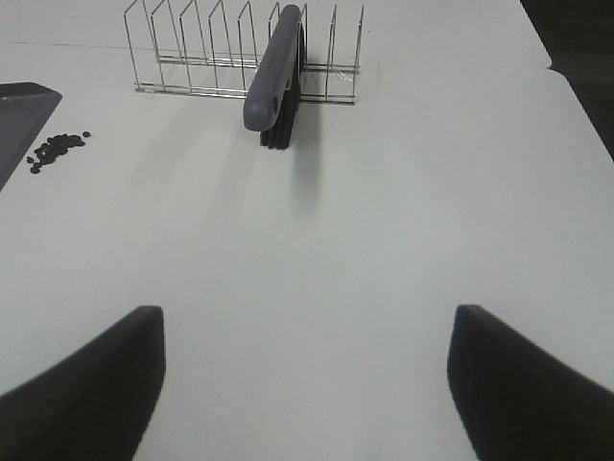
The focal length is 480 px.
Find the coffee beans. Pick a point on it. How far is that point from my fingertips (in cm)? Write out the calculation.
Where the fingertips would meet: at (308, 338), depth ≈ 12.0 cm
Coffee beans: at (55, 149), depth ≈ 57.4 cm
Ahead = object depth − fingertip depth = 57.4 − 12.0 = 45.4 cm
Right of the fingertips ≈ -29.9 cm
Down from the fingertips ≈ -10.8 cm
Distance = √(ahead² + right² + down²) = √(45.4² + (-29.9)² + (-10.8)²) = 55.4 cm
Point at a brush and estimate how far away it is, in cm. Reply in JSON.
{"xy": [272, 78], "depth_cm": 45.0}
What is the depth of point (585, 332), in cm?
41.0
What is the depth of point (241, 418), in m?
0.358
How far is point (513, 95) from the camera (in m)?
0.664
